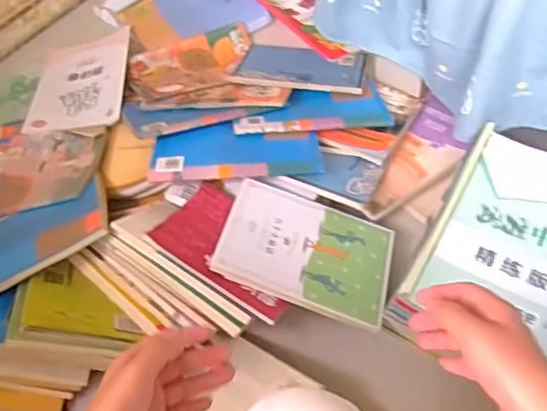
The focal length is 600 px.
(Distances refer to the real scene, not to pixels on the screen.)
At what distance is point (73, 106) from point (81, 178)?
189 mm

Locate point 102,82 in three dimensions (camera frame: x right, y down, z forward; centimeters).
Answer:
(-32.7, -23.5, 114.3)

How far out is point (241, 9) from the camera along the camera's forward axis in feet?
4.056

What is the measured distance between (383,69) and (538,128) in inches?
13.33

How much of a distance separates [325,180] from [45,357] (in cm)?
43.9

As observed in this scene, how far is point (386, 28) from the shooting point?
0.986 meters

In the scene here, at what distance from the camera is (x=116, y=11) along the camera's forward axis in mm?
1302

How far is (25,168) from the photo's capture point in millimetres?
1034

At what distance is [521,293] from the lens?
730 mm

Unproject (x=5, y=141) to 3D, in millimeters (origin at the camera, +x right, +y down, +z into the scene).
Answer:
(-481, -116, 1087)

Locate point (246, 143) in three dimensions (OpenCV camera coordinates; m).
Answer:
(-0.043, -0.099, 0.956)

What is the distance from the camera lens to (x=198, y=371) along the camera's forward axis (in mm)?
479

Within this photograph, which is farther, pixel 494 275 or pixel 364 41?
pixel 364 41

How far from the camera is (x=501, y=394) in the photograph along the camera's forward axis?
0.351 m

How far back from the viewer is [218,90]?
1.051m

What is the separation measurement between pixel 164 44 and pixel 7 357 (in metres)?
0.692

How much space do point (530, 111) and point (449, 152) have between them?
0.470ft

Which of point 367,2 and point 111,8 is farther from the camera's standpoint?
point 111,8

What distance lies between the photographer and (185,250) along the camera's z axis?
0.798 m

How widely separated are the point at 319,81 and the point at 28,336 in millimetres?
637

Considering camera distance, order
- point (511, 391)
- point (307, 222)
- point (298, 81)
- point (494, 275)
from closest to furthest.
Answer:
point (511, 391), point (494, 275), point (307, 222), point (298, 81)

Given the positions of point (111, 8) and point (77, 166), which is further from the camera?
point (111, 8)

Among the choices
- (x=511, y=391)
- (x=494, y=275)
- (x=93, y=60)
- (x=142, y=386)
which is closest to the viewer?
(x=511, y=391)
